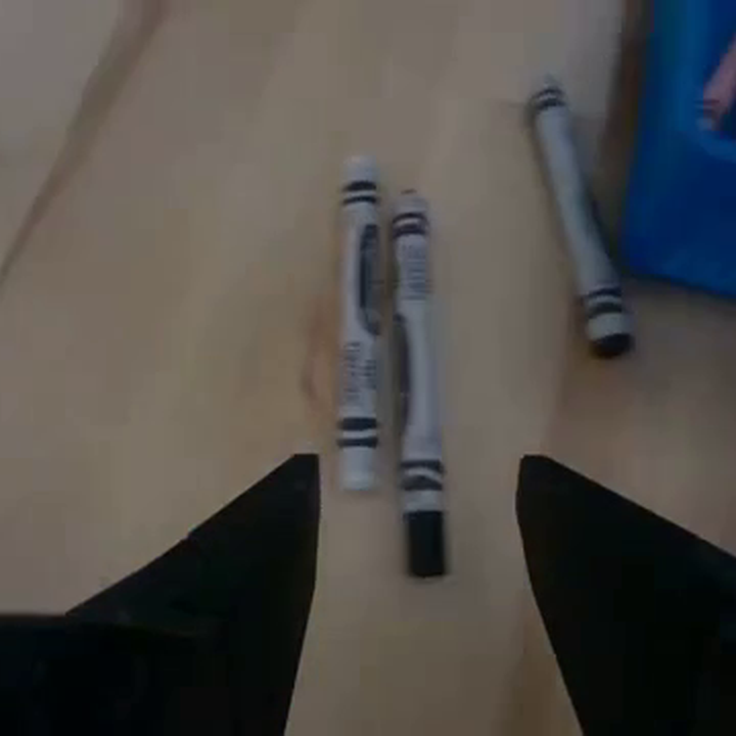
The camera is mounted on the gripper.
| the silvery-grey crayon at (548, 109) horizontal side vs hand | Right |
| the silvery-grey crayon at (548, 109) ahead of fingertips along the gripper's pointing direction | 4 in |
